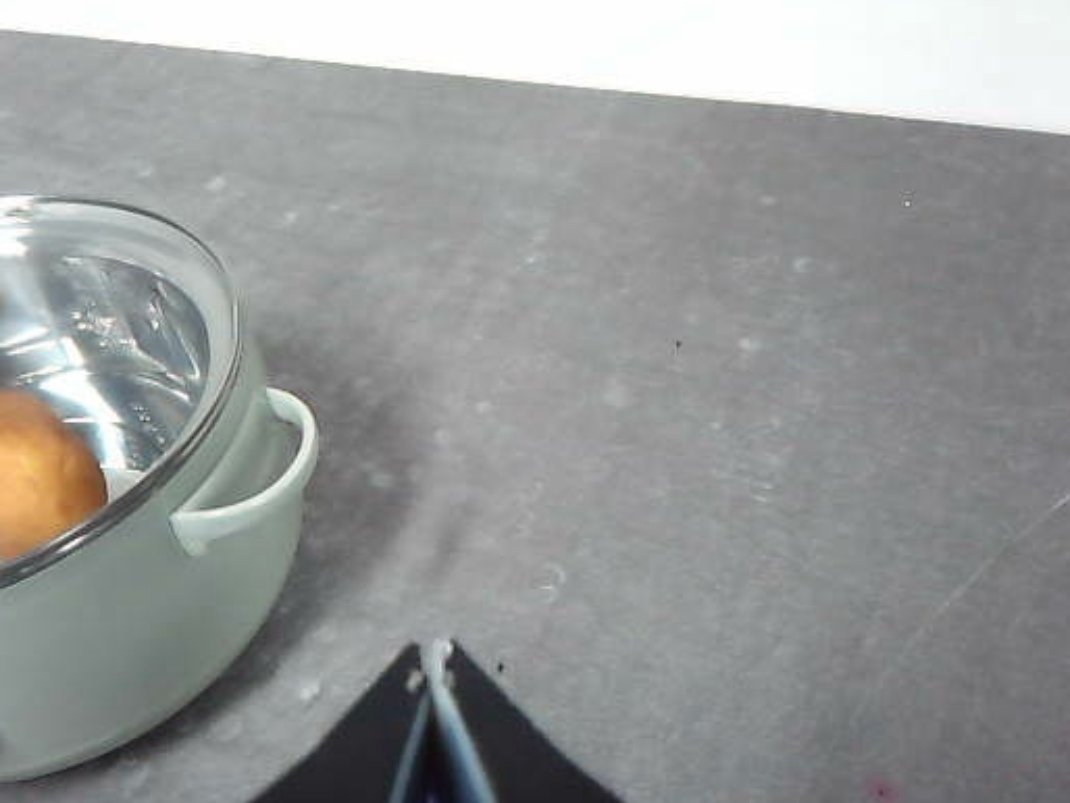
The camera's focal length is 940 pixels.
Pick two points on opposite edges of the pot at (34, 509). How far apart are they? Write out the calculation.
Real size: about 25.8 cm
Endpoints: (34, 198), (34, 774)
Size in the image = 774 - 198 = 576 px
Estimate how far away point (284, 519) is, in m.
0.408
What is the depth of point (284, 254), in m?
0.644
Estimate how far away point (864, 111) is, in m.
0.701
